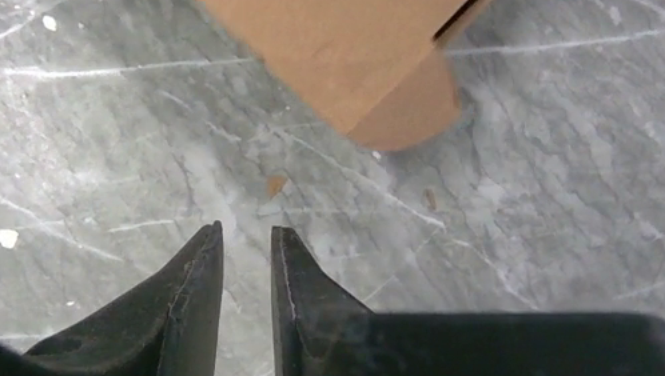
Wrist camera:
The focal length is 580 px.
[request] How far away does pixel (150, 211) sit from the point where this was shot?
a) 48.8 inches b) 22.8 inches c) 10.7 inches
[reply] c
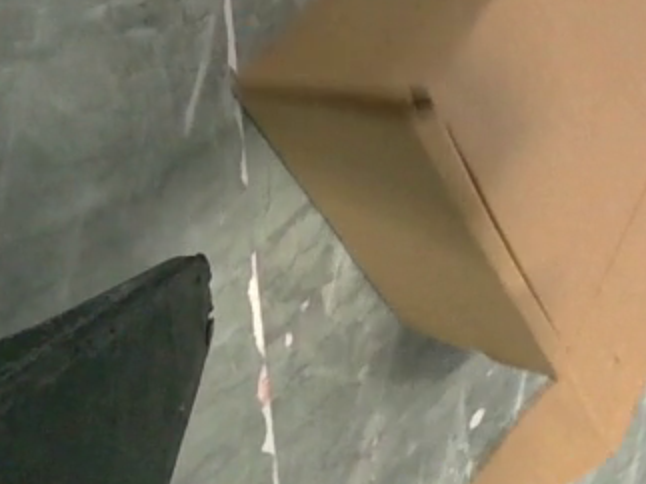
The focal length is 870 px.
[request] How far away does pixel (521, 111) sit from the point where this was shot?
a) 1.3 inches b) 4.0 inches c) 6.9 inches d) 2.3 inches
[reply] c
